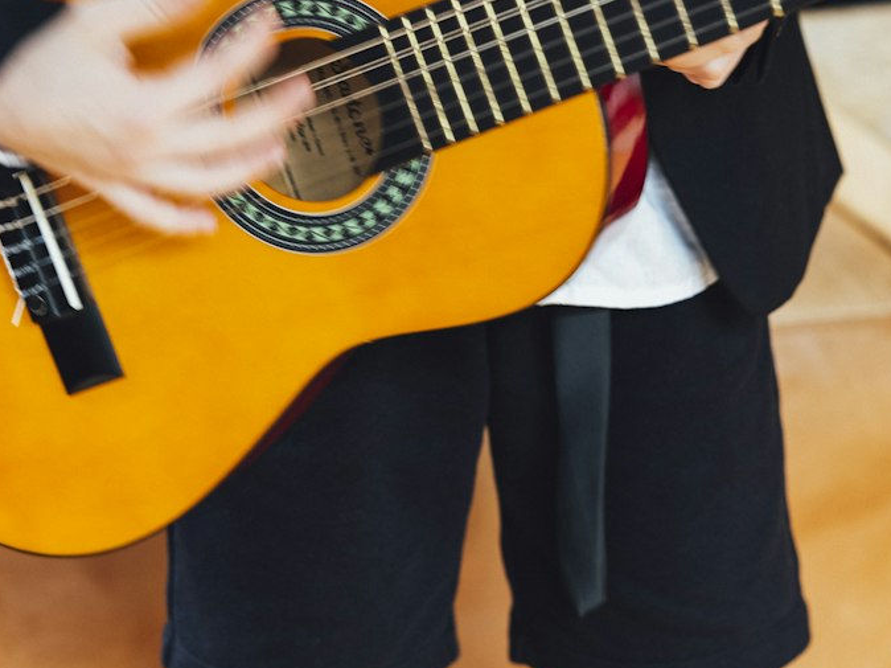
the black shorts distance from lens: 1.30 metres.
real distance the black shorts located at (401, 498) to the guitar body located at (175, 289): 0.15 metres.
